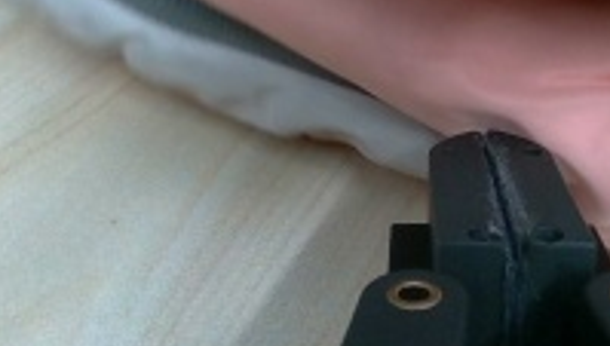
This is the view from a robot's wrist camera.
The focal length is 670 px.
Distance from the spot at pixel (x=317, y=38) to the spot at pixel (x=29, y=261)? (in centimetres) That's roughly 6.8 cm.
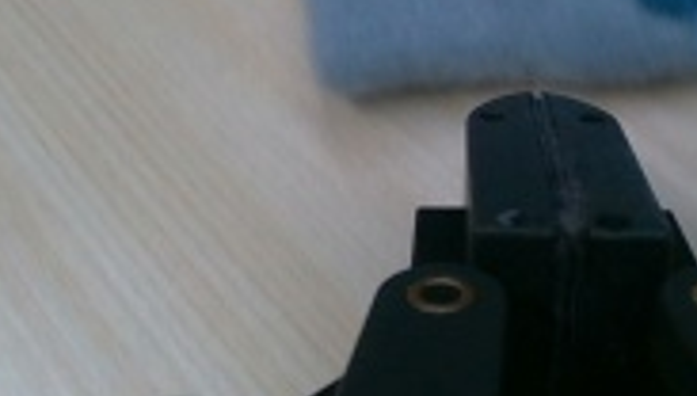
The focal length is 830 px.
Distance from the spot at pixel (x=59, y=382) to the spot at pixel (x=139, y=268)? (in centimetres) That's roughly 2.0 cm.
